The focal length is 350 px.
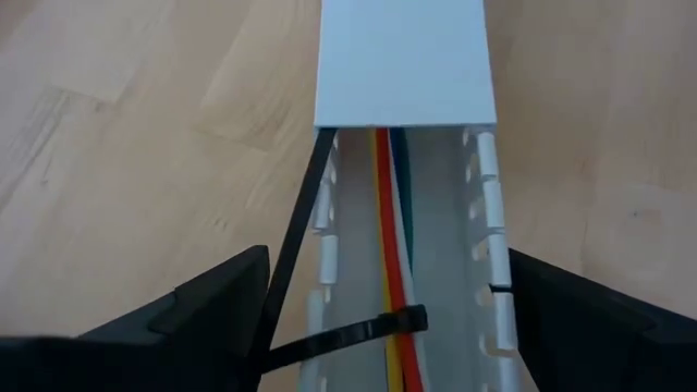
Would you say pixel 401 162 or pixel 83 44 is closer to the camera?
pixel 401 162

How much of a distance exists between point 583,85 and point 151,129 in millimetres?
186

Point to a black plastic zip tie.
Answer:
(349,332)

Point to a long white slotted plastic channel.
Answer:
(487, 229)

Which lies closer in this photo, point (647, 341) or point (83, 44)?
point (647, 341)

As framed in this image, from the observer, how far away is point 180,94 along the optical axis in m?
0.160

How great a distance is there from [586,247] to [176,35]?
202mm

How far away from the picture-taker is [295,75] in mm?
158

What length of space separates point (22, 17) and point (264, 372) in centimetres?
22.5

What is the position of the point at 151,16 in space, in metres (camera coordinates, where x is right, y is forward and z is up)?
(-0.101, 0.177, 0.092)

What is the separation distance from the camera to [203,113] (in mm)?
156

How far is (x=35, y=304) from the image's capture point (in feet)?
0.444

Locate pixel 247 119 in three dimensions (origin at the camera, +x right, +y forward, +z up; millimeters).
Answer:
(-45, 154, 35)

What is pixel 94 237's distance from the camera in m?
0.141

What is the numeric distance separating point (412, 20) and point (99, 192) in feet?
0.459

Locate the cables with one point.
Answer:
[394,250]

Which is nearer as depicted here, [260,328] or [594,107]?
[260,328]

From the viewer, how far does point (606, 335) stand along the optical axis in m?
0.065

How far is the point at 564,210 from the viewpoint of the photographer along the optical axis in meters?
0.132

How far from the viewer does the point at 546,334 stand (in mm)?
81
